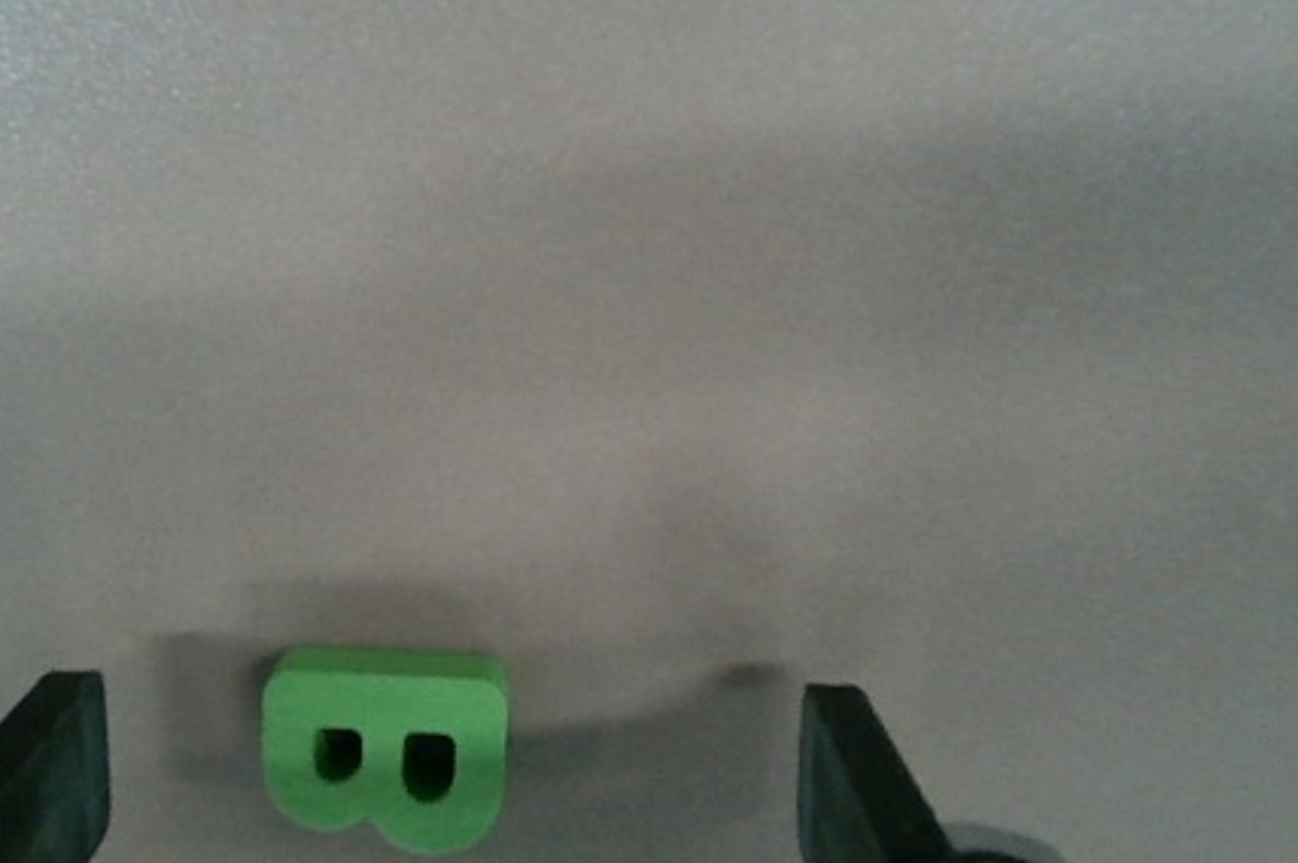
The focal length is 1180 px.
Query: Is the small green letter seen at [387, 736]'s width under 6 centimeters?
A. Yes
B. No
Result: A
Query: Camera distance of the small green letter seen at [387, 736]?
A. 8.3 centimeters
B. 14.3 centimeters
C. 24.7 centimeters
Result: B
